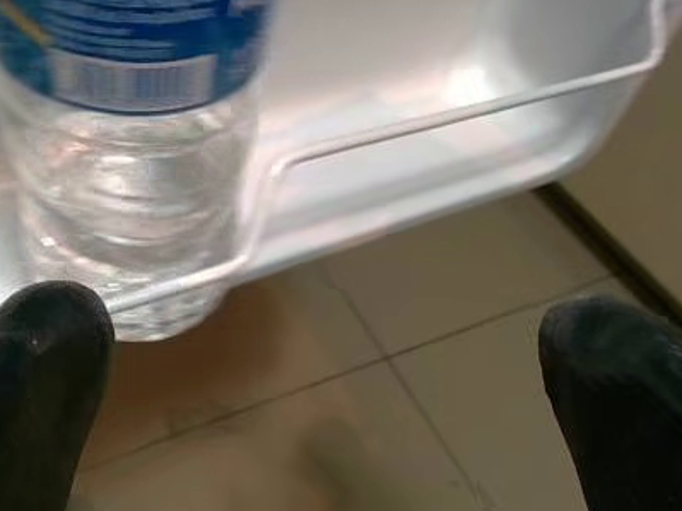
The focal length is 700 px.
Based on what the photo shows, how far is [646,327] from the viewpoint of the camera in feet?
0.28

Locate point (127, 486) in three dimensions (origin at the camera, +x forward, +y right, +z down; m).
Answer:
(0.846, -0.267, 0.289)

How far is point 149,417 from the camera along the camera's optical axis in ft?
2.92

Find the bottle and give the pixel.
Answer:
[123, 74]

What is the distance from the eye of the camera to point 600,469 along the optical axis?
8.7 centimetres

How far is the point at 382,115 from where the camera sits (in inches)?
12.39

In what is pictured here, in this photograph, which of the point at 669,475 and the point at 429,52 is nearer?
the point at 669,475

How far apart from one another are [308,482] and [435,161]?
2.194 feet

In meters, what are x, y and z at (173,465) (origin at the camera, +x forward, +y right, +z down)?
(0.867, -0.213, 0.268)

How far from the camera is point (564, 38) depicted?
1.001ft

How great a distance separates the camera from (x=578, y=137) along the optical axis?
320 millimetres

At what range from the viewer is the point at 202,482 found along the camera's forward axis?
86.4 centimetres

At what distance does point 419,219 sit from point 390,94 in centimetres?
6.0

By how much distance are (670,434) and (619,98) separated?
256 millimetres

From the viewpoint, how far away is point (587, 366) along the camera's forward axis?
8.8 cm

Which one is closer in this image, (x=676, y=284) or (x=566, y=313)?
(x=566, y=313)

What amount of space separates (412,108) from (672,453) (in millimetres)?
265

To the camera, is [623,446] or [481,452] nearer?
[623,446]
